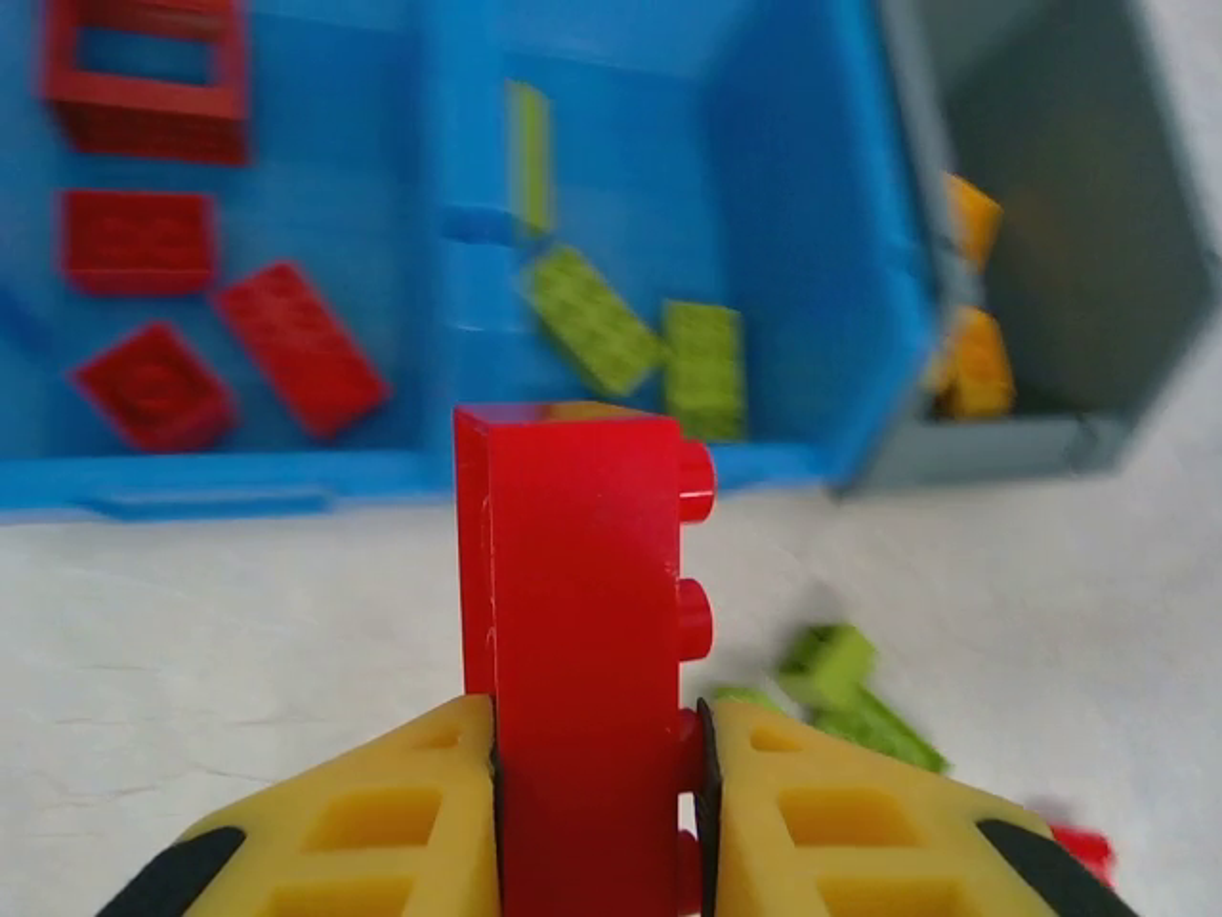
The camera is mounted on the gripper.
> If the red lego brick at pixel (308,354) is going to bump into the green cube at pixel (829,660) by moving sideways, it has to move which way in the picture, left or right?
Right
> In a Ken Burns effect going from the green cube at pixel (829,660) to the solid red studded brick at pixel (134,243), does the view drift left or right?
Left
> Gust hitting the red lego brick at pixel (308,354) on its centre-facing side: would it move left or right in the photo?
Left
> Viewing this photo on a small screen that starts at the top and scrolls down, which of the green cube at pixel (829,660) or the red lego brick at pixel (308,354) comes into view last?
The green cube
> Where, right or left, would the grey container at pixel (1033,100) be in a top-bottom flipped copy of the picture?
Right
